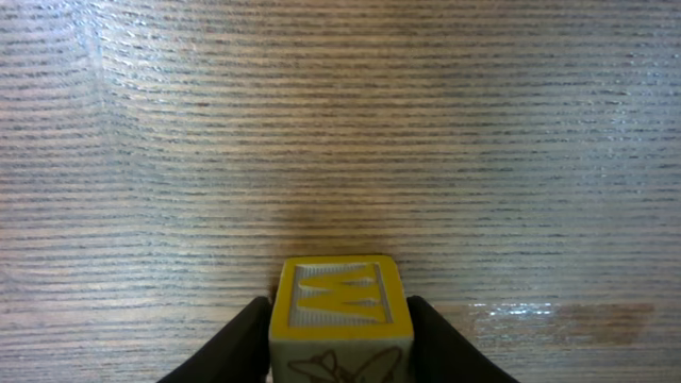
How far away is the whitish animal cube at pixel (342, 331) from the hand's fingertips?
21 millimeters.
